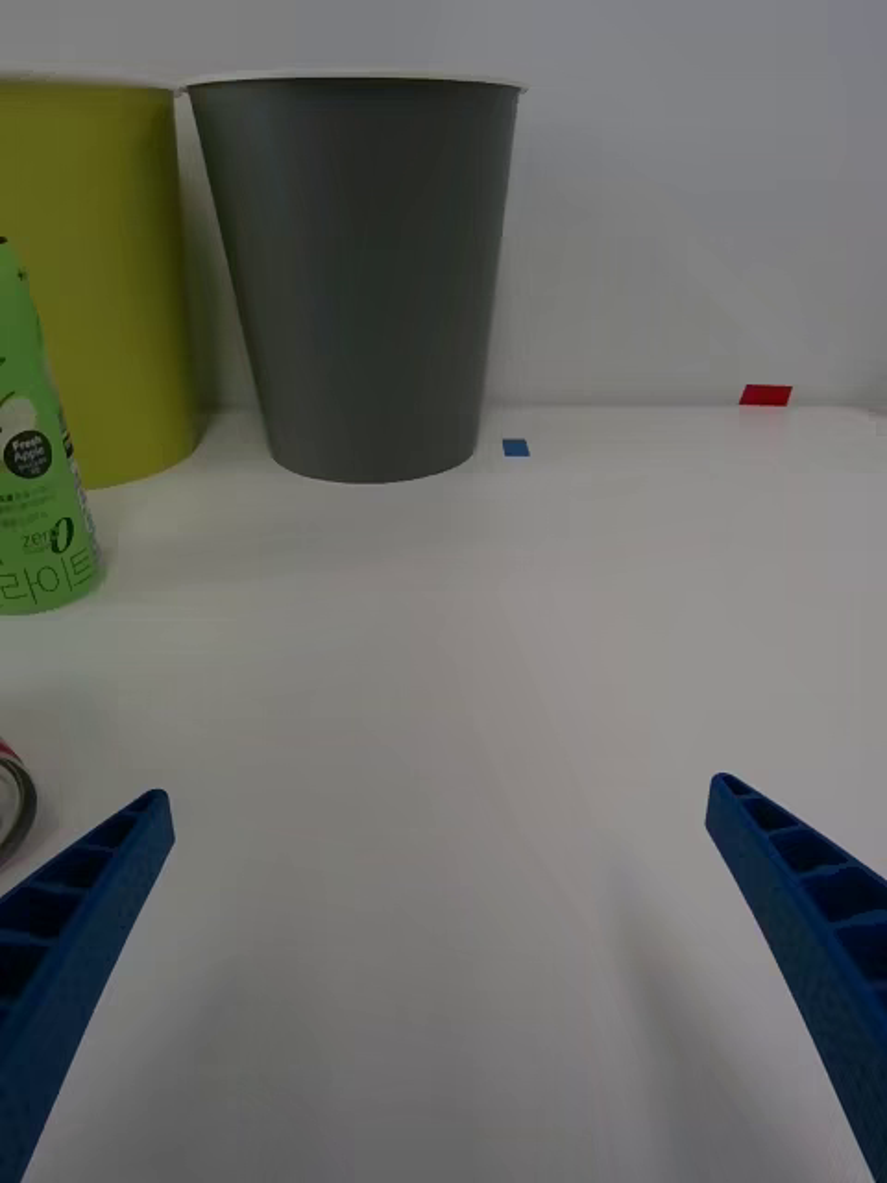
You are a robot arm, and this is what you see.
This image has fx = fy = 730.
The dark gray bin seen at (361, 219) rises 22.3 cm from the work surface.
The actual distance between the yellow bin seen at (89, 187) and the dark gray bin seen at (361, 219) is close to 15.1 cm.
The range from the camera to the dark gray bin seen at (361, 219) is 39.6 cm.
